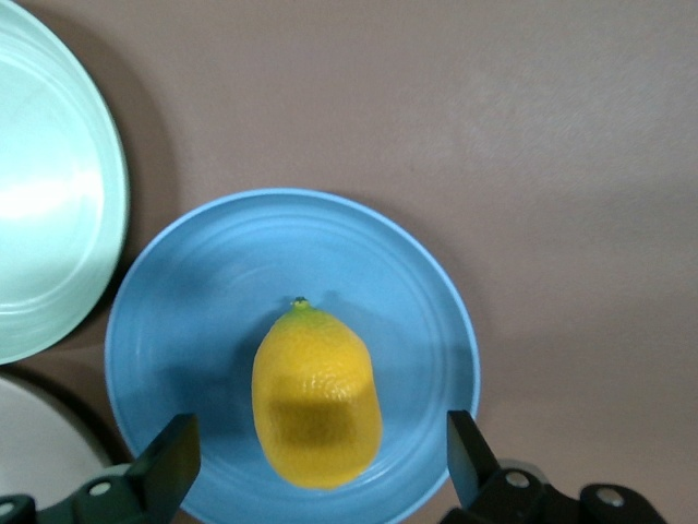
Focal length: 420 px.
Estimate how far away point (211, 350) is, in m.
0.23
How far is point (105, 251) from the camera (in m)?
0.22
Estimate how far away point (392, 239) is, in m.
0.20
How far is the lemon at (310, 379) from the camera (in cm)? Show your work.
Actual span ≈ 8.6 cm
Edges: (296, 301), (330, 489)
Span in the image = √((330 − 296)² + (489 − 301)²) = 191 px
Depth = focal length × actual span / span in the image = 420 × 8.6 / 191 = 18.9 cm
